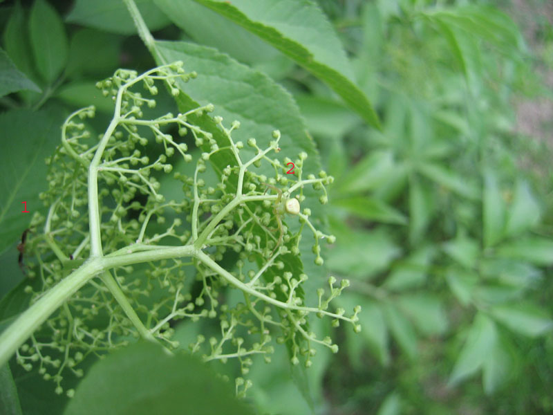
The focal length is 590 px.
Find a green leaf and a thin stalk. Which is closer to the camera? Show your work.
Green leaf: at (242, 99), depth ≈ 19.8 cm
Thin stalk: at (126, 305), depth ≈ 16.2 cm
Compare the depths: 16.2 < 19.8
Answer: thin stalk
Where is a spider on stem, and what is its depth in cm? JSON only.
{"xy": [281, 210], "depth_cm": 17.0}
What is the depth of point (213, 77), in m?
0.200
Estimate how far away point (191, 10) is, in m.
0.210
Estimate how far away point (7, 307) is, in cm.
19.0
